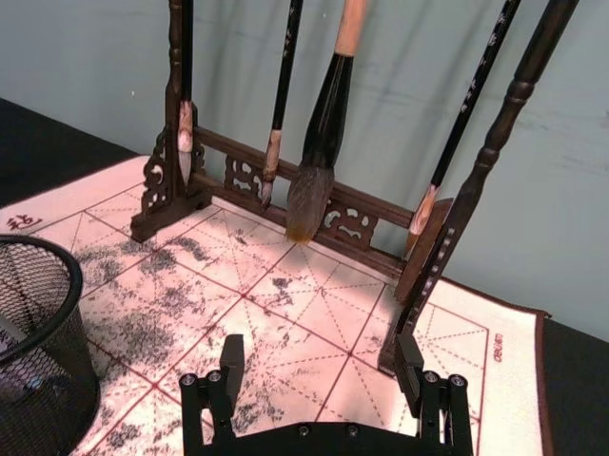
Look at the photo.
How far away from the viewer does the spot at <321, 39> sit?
approx. 34.5 centimeters
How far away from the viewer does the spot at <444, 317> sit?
approx. 33.4 centimeters
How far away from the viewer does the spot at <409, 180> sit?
approx. 36.8 centimeters
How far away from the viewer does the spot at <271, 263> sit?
approx. 35.5 centimeters
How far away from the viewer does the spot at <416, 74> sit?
approx. 32.6 centimeters
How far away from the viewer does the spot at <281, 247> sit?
approx. 37.8 centimeters
